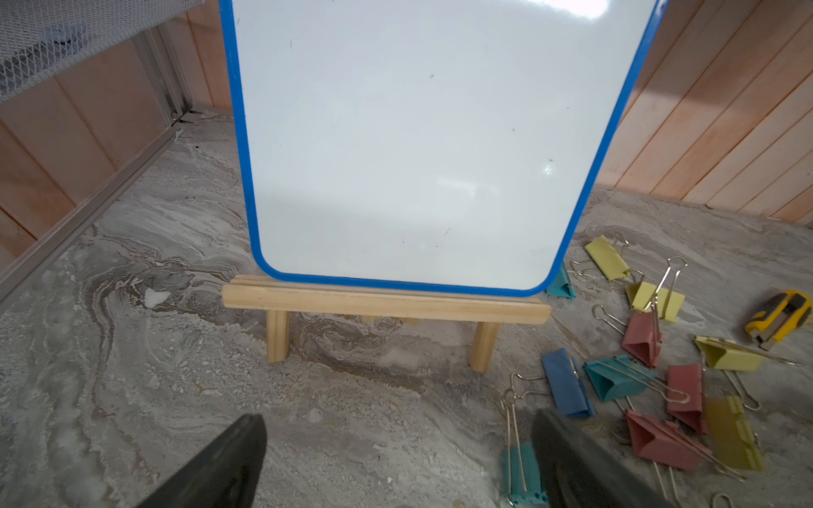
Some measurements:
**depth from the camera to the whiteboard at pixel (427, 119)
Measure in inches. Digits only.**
6.1

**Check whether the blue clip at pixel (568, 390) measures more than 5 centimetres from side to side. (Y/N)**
N.

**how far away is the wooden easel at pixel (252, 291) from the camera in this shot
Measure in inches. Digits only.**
6.9

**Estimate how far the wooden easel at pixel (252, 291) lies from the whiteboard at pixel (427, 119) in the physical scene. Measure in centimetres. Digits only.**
14.1

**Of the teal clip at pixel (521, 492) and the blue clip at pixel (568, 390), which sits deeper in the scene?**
blue clip

